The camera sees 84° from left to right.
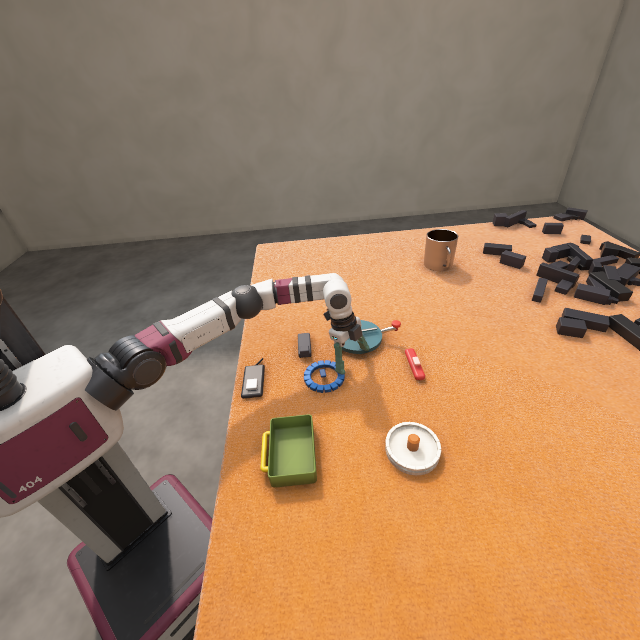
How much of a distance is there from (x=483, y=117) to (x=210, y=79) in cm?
246.7

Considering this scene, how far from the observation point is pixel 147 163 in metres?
3.33

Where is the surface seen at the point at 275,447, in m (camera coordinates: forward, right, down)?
(0.831, -0.104, 0.299)

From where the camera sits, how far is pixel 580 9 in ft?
9.44

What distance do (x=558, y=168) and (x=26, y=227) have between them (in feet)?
17.91

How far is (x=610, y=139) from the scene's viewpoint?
122.72 inches

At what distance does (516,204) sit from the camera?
3.83 meters

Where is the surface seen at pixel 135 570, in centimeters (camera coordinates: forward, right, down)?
(109.2, -56.8, 77.2)

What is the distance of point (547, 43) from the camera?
3.00 m

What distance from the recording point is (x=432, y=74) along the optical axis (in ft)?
10.07

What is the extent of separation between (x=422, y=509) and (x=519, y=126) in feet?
12.66

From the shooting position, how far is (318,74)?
3010 mm

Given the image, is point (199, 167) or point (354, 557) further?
point (199, 167)

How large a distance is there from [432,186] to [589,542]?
356.1 cm

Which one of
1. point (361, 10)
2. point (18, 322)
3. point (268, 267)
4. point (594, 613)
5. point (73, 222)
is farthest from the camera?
point (73, 222)

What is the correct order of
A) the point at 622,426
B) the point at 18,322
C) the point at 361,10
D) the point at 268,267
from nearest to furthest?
1. the point at 18,322
2. the point at 622,426
3. the point at 268,267
4. the point at 361,10

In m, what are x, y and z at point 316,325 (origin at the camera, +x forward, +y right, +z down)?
(1.196, -0.012, 0.019)

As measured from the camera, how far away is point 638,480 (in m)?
0.72

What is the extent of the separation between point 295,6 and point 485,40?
5.205ft

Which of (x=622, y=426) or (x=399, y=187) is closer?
(x=622, y=426)

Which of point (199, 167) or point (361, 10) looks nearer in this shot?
point (361, 10)

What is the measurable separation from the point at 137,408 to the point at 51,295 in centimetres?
177.4

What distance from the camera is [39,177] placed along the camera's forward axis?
3329 mm
